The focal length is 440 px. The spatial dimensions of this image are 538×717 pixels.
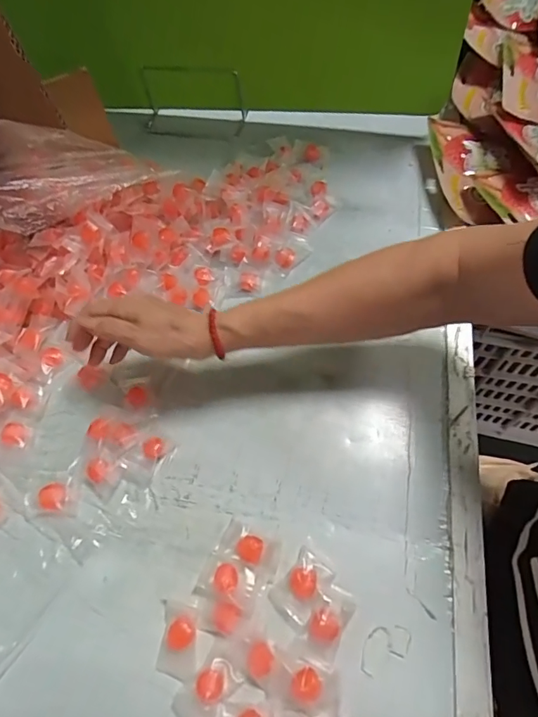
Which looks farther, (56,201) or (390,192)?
(390,192)

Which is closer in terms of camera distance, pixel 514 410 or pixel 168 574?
pixel 168 574

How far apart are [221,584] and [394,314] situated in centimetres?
25.5

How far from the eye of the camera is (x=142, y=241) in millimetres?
502

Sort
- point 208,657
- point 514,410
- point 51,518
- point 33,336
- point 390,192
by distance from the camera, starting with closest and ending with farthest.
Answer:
point 208,657 < point 51,518 < point 33,336 < point 390,192 < point 514,410

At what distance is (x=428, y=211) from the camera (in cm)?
54.9

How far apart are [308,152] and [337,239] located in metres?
0.169

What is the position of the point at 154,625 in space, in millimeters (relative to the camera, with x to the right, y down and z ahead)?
(-92, 213, 362)

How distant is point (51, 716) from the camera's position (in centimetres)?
33.8

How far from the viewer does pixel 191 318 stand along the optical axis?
0.377 m

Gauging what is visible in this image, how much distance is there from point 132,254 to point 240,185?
0.166 meters

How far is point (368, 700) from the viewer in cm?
33.3

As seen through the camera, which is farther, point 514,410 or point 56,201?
point 514,410

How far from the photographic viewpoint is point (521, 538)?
0.372 m

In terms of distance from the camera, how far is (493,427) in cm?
111.1

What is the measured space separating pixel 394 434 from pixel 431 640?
6.20 inches

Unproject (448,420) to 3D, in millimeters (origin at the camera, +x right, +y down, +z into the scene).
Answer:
(167, 57, 420)

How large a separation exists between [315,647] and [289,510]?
0.323ft

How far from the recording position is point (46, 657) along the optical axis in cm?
35.6

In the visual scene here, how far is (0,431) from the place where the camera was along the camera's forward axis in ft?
1.444

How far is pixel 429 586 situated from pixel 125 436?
0.952 ft

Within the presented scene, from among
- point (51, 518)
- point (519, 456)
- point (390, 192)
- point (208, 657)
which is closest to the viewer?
point (208, 657)

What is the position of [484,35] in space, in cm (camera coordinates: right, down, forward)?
(32.6, -49.1, 64.5)
